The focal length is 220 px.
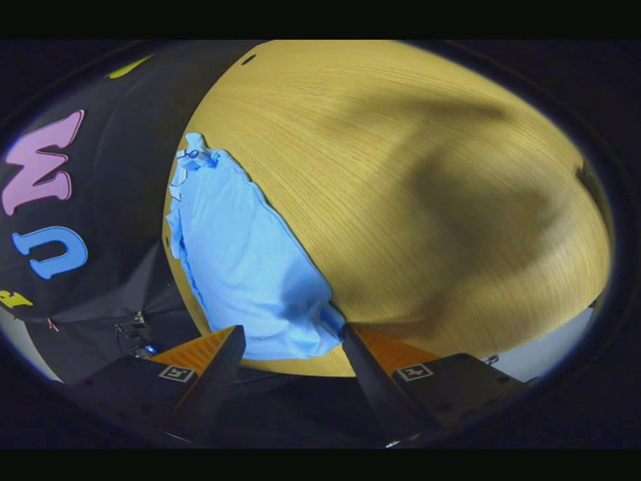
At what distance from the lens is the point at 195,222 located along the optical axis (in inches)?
15.00

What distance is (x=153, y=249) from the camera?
2.231 feet

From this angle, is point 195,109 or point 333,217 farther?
point 195,109

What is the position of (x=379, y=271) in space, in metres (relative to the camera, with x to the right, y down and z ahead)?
(0.042, 0.024, 0.145)

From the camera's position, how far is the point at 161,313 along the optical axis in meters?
0.77

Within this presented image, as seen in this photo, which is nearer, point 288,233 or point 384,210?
point 384,210

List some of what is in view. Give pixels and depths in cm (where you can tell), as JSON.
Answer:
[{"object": "shirt", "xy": [238, 254]}, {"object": "table", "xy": [432, 187], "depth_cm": 11.2}]

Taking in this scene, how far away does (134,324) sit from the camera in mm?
653

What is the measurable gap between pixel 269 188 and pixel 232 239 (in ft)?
0.37

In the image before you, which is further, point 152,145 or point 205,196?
point 152,145

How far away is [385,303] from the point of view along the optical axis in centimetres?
14.4

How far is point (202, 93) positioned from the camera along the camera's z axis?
0.41 m

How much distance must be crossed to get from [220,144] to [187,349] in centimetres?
33.7

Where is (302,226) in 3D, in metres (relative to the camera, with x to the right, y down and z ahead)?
(-0.016, -0.014, 0.190)

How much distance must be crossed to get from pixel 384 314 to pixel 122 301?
102.7cm

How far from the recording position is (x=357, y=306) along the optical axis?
0.530 ft

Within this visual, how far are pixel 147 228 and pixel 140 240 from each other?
62 mm

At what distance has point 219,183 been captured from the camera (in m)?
0.29
